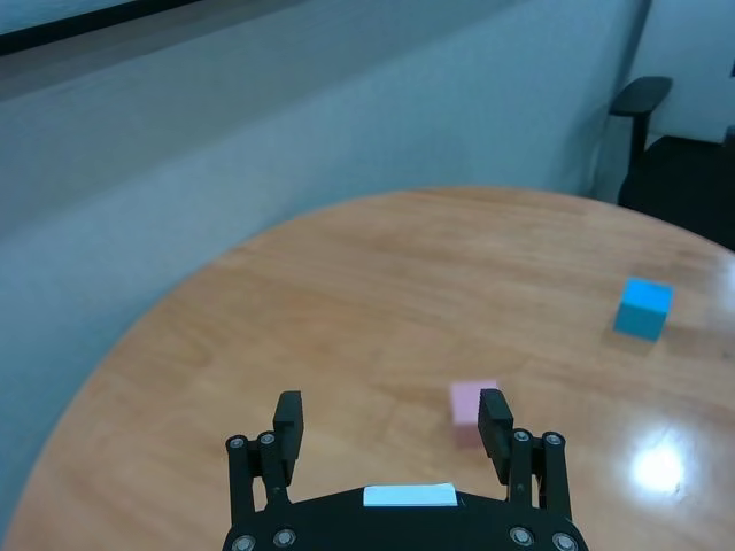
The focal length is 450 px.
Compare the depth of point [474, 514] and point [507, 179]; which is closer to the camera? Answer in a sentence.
From the camera's viewpoint, the closer of point [474, 514] and point [507, 179] is point [474, 514].
